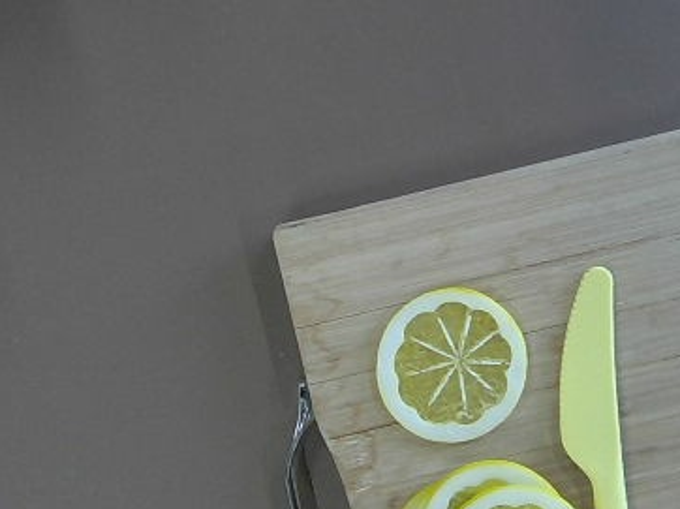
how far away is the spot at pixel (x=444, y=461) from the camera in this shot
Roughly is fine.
Around 34 centimetres
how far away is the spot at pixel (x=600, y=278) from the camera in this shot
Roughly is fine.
Around 33 centimetres
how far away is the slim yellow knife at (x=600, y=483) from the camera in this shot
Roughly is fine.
Around 33 centimetres
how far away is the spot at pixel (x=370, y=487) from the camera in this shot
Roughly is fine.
Around 34 centimetres
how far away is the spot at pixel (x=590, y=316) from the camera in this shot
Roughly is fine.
Around 33 centimetres
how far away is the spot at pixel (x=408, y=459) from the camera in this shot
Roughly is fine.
Around 34 centimetres
